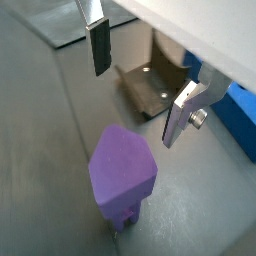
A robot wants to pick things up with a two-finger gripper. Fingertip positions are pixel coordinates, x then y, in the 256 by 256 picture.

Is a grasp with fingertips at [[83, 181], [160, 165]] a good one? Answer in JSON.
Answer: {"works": true}

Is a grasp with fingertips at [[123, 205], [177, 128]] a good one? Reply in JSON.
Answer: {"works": false, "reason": "finger_hits_object"}

